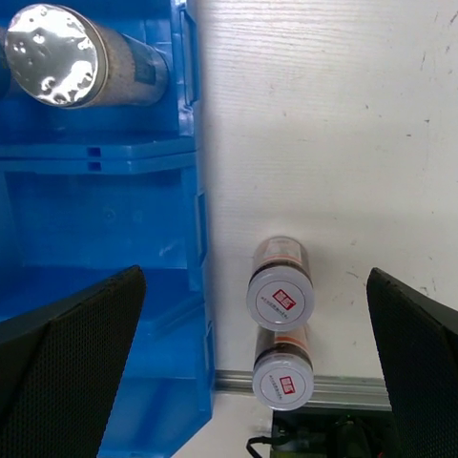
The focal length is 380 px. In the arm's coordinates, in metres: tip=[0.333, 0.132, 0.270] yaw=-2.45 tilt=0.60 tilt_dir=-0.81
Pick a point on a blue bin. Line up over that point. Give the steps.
Blue bin: at (89, 193)
Going straight down, the gripper lands at: (276, 181)
Offset right in the image ≈ -0.205 m
Offset up in the image ≈ -0.016 m
Image right, in the arm's axes = (cos(yaw), sin(yaw)) = (cos(-2.45), sin(-2.45)) = (-0.770, -0.638)
Image up, in the arm's axes = (-sin(yaw), cos(yaw)) = (0.638, -0.770)
Move = offset right × image right + offset up × image up = -0.205 × (-0.770, -0.638) + (-0.016) × (0.638, -0.770) = (0.148, 0.143) m
Goal = tip + move = (0.333, 0.132) + (0.148, 0.143) = (0.481, 0.275) m
Length of the move = √(0.148² + 0.143²) = 0.206 m
Lined up before the move (within 0.02 m)? 0.206 ≥ 0.02, so no
